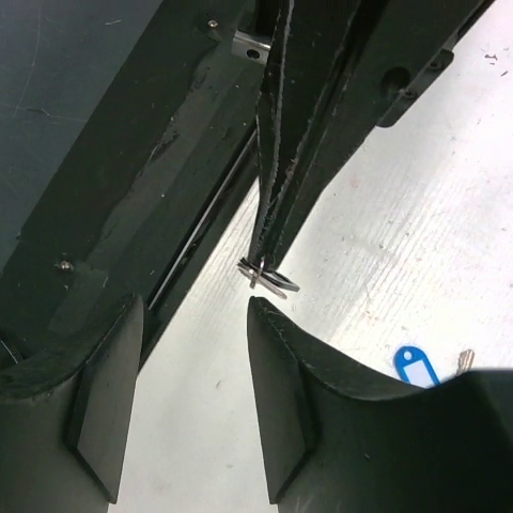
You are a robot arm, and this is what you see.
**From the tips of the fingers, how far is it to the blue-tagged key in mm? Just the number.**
213

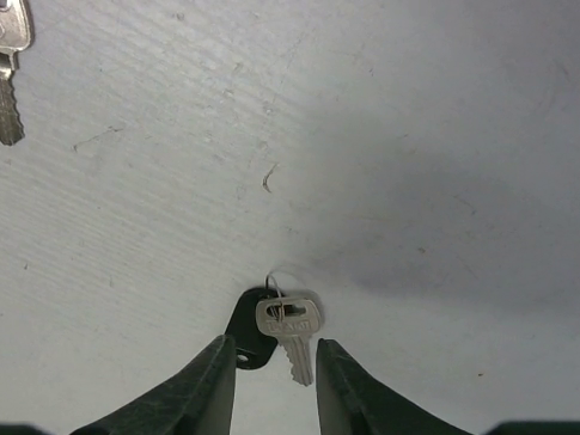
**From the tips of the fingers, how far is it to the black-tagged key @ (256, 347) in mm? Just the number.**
49

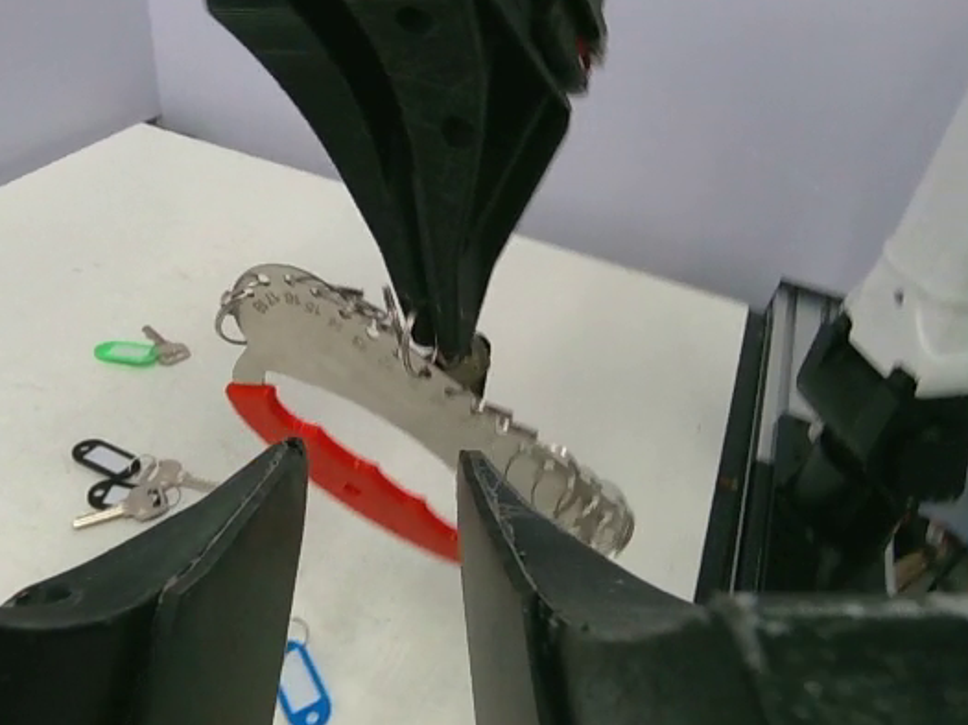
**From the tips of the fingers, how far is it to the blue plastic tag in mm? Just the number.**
249

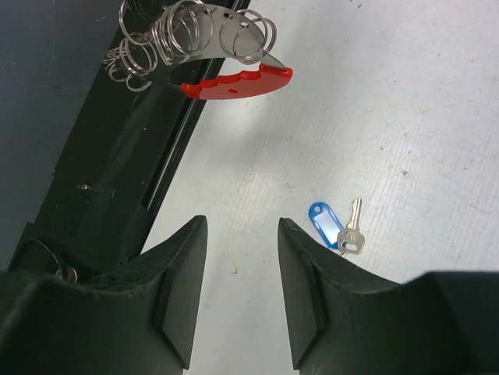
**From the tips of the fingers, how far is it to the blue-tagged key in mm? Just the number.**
167

